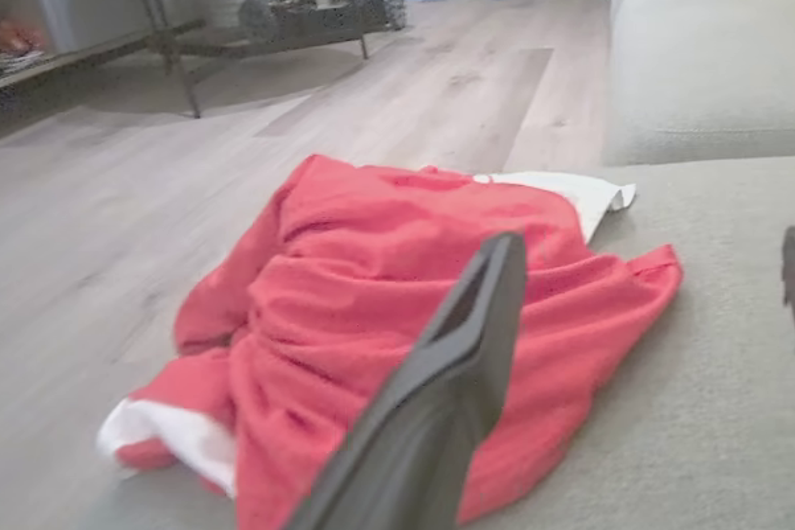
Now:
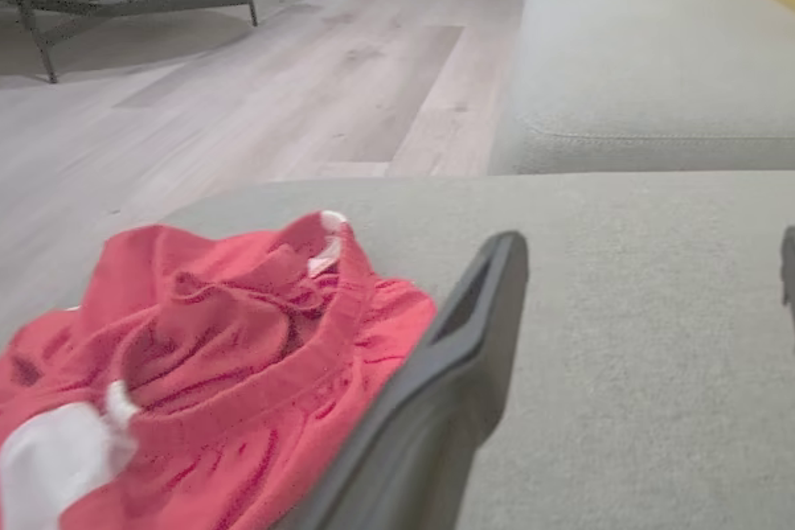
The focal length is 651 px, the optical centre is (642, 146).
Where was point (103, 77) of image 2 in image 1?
[240, 111]
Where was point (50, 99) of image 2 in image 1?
[197, 132]
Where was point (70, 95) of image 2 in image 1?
[213, 128]
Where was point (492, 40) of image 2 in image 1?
[581, 59]
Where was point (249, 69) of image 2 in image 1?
[365, 97]
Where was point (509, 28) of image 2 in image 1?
[597, 47]
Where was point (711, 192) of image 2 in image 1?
out of view
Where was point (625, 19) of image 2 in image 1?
[716, 25]
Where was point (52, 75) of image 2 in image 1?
[196, 111]
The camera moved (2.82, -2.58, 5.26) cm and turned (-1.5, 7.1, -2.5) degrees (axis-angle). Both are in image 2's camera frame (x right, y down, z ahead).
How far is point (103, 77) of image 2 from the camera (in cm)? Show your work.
Match in image 1: (240, 111)
Lens distortion: too large to triangulate
Depth by eye ~ 174.1 cm
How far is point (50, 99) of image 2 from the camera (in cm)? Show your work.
Match in image 1: (197, 132)
Lens distortion: too large to triangulate
Depth by eye ~ 158.0 cm
